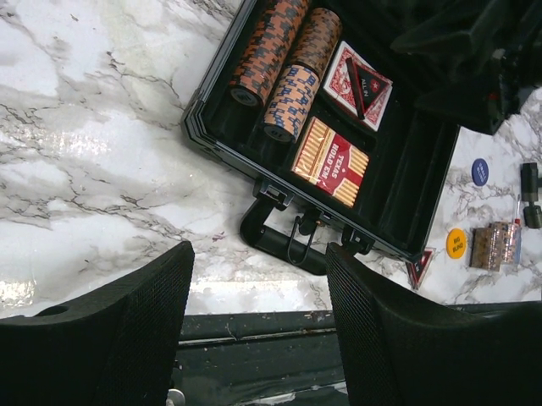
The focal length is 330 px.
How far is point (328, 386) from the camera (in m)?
0.40
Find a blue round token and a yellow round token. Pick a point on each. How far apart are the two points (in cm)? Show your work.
Blue round token: at (480, 169), depth ≈ 56.4 cm
Yellow round token: at (456, 243), depth ≈ 52.8 cm
Gap in the image plane ≈ 13.7 cm
Depth gap = 56.4 - 52.8 = 3.6 cm
Distance = √(gap in the image plane² + depth gap²) = √(13.7² + 3.6²) = 14.2 cm
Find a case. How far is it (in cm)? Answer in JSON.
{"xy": [388, 220], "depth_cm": 43.0}
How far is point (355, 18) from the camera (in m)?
0.35
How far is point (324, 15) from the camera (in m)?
0.33
